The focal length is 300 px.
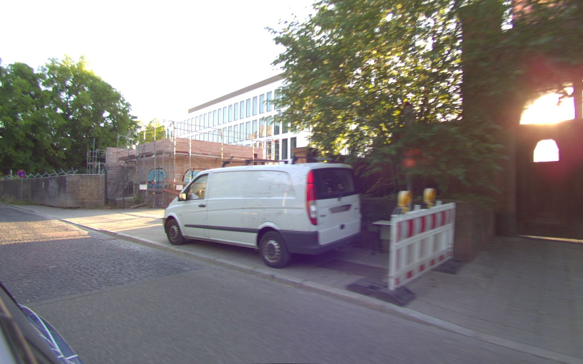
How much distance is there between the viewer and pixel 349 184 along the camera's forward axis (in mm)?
6273

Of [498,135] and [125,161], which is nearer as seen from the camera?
[498,135]

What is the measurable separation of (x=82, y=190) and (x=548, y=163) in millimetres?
23013

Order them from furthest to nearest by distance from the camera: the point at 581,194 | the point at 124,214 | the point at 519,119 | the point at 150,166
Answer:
the point at 150,166
the point at 124,214
the point at 581,194
the point at 519,119

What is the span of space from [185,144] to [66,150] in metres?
27.0

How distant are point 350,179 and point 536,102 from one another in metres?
4.69

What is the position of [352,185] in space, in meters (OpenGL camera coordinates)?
(1.32, -0.08, -6.09)

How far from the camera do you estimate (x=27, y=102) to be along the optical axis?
3379 cm

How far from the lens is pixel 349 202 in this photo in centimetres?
564

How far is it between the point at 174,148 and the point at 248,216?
626 inches

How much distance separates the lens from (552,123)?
7.50m

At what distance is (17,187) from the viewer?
27019 millimetres

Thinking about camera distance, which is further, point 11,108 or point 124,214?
point 11,108

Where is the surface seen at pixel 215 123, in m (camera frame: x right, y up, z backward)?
(-14.13, 11.05, -60.04)

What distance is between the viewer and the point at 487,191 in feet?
26.1

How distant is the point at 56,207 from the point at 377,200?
2306 centimetres

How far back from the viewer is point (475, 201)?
6051 mm

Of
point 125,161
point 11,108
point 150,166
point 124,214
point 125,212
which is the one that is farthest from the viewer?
point 11,108

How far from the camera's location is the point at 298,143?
4273 cm

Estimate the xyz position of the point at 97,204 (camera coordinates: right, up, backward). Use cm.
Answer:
(-1226, -147, -1957)

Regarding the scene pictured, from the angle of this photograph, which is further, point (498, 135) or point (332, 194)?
point (498, 135)

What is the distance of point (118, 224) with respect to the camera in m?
12.6

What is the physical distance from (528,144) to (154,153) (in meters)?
19.6
